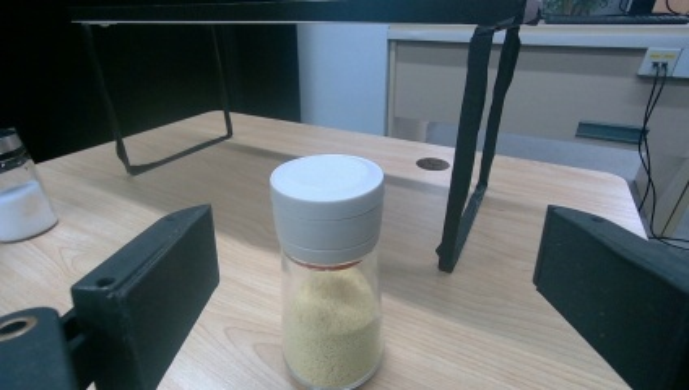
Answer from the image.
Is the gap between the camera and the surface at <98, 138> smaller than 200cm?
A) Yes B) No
A
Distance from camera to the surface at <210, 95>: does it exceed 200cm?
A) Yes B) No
B
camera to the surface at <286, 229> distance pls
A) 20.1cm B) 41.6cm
A
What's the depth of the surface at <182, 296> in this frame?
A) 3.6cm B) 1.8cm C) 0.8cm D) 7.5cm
D
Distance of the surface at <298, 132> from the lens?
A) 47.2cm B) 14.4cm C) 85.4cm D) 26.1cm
C
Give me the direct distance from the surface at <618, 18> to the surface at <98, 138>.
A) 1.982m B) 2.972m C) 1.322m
A
